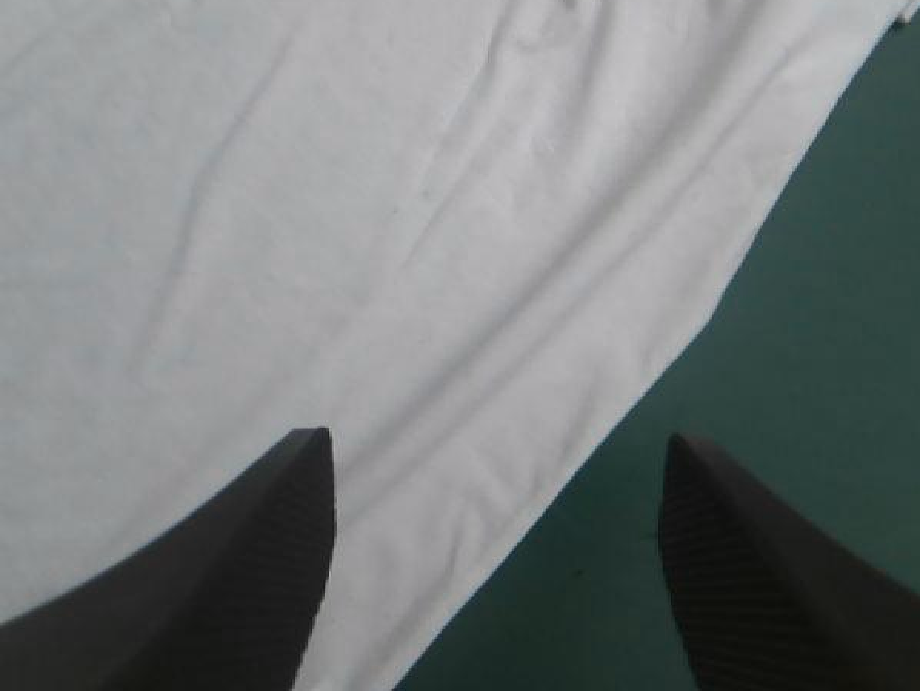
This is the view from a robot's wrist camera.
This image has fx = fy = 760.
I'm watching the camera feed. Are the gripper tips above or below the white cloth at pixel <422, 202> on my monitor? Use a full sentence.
In the image, the gripper tips are below the white cloth at pixel <422, 202>.
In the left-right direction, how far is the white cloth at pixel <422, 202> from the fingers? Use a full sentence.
The left/right gap between the gripper fingers and the white cloth at pixel <422, 202> measures 3.0 cm to the left.
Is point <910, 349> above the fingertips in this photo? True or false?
True.
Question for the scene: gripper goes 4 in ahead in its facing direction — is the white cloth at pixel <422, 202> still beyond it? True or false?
true
